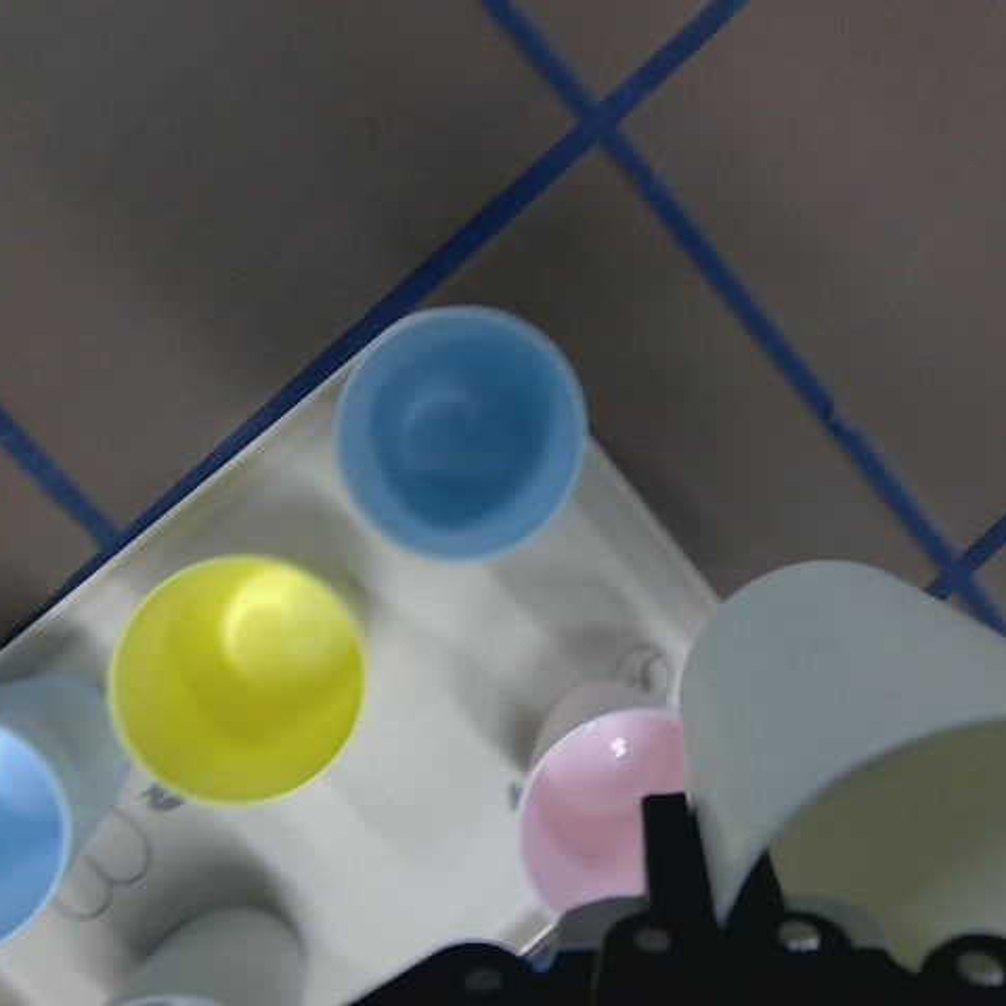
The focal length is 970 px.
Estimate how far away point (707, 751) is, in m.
0.15
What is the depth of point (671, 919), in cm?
11.8
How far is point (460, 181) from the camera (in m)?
0.38
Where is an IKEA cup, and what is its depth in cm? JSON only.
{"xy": [68, 759], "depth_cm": 30.3}
